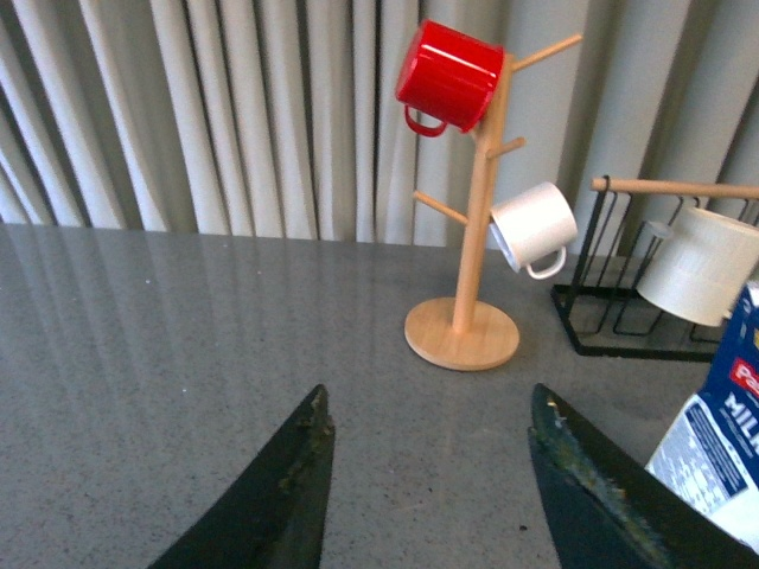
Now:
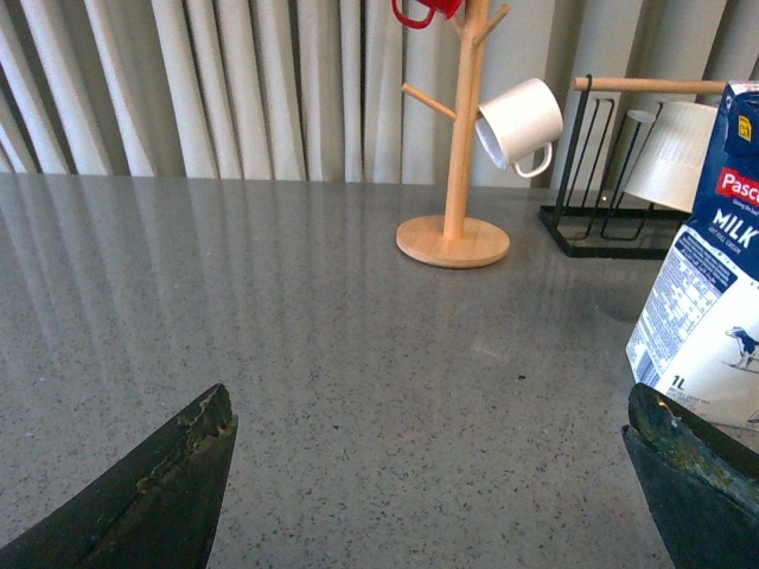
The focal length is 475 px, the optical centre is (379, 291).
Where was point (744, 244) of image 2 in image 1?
[755, 449]
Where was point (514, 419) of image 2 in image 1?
out of view
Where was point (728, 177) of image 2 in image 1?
[743, 369]
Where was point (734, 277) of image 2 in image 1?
[744, 485]
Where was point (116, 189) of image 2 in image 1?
[130, 248]
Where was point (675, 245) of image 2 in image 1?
[685, 413]
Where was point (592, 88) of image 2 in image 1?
[610, 189]
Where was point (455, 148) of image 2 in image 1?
[466, 252]
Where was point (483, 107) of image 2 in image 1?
[495, 213]
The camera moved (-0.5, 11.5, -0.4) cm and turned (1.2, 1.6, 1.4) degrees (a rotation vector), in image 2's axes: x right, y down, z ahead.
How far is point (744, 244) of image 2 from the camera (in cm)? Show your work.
In image 1: (755, 449)
Lens distortion: small
Corrected for the turn = (755, 449) rotated by (-1.2, -1.6, -1.4) degrees = (740, 448)
Shift in y = 448 - 244 = 204 px
Pixels from centre = 448 - 291 = 157 px
Depth = (focal length * move down - pixels from centre * move ahead) / shift = (475 * 11.5 - 157 * (-0.4)) / 204 = (5462.5 - (-62.8)) / 204 = 5525.3 / 204 = 27.1 cm
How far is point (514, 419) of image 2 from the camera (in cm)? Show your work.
In image 1: out of view, so can't triangulate
Depth by eye ≈ 30.9 cm
